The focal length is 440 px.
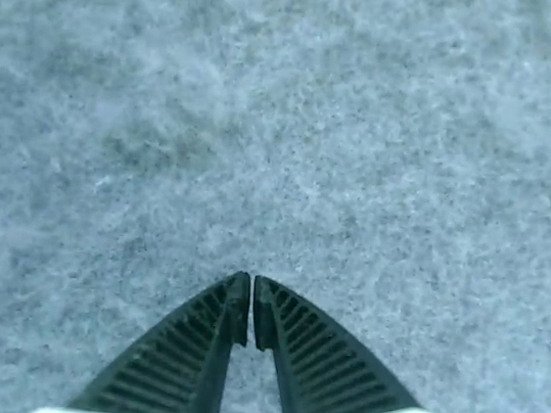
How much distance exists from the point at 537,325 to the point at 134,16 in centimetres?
16.1

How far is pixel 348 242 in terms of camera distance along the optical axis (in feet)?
0.446

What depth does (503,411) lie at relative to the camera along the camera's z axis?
4.99 inches

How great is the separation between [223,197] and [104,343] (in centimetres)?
5.7

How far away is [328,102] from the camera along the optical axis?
0.466 feet

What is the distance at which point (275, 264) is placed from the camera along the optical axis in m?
0.136

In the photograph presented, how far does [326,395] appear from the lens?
8.3 cm

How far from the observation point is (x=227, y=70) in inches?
5.72

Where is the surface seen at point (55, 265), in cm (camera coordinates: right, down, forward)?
(-6.9, 1.9, 14.0)

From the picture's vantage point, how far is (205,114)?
0.144 meters

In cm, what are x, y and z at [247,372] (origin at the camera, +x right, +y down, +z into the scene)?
(-0.8, 4.9, 13.2)

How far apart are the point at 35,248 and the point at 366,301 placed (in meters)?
0.105

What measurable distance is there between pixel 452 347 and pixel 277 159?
0.078 meters

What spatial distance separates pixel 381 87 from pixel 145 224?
87mm

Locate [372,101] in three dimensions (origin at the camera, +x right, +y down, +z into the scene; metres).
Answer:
(0.031, -0.034, 0.141)

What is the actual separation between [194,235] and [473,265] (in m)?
0.086

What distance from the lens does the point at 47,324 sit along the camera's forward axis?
138mm

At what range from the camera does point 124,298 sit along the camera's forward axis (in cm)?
13.7
